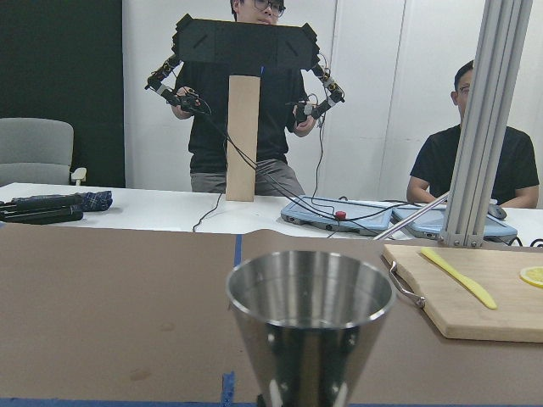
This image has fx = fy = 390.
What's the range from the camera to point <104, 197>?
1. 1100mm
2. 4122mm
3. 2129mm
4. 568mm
1
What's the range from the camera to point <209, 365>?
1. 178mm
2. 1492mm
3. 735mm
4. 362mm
4
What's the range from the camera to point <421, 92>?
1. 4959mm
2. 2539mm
2
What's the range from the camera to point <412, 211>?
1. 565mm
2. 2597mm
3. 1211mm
3
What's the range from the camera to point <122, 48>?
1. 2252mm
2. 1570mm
1
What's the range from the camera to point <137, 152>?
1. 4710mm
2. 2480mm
2
